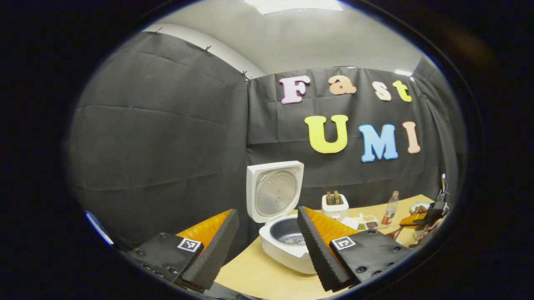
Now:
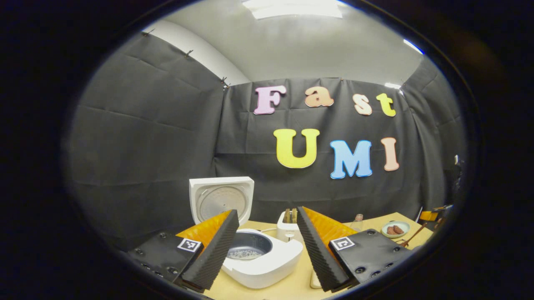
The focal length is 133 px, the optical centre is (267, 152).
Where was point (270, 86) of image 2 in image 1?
[293, 76]
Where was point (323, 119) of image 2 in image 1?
[349, 106]
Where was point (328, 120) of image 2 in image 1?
[354, 106]
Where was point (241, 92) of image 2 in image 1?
[265, 84]
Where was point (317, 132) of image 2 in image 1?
[345, 118]
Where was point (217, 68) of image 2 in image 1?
[235, 63]
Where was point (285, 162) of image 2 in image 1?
[319, 147]
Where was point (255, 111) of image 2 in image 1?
[283, 101]
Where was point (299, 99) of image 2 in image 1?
[324, 88]
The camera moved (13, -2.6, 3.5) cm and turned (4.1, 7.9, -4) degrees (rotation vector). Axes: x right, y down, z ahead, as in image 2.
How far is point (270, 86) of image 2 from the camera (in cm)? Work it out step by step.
Match in image 1: (293, 76)
Lens distortion: too large to triangulate
Depth by eye: about 122.4 cm
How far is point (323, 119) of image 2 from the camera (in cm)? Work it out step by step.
Match in image 1: (349, 106)
Lens distortion: too large to triangulate
Depth by eye: about 96.6 cm
